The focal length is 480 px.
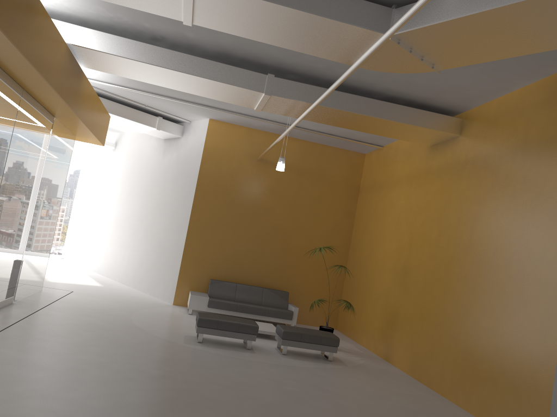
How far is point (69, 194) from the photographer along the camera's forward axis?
17.3 meters

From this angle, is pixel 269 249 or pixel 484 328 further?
pixel 269 249

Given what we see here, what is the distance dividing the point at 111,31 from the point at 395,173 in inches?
243

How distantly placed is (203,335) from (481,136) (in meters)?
5.38

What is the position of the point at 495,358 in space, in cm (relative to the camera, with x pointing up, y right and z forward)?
(-192, 277, 615)

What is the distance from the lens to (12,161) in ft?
22.8

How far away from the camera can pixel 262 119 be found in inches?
422

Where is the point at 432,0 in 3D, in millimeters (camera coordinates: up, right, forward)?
(2048, 1508, 4735)

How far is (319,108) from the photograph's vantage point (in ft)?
25.4

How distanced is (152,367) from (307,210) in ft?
22.1

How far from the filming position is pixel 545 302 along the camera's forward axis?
5.52m

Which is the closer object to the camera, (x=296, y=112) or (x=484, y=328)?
(x=484, y=328)

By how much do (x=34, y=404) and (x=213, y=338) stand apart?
4249 mm

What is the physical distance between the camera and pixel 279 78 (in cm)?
746

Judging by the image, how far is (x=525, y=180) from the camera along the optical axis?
625cm

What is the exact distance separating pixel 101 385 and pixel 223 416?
132cm

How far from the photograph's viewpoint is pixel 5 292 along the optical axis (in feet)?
25.5

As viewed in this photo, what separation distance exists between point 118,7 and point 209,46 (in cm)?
137

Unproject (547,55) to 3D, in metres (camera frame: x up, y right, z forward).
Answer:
(1.81, 3.16, 5.67)

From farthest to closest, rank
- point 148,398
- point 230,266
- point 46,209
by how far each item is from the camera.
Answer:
point 230,266 → point 46,209 → point 148,398

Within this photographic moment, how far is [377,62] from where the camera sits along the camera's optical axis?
5769mm

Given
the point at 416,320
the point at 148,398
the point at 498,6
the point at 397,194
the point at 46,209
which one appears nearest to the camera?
the point at 498,6

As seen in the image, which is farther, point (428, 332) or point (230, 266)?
point (230, 266)
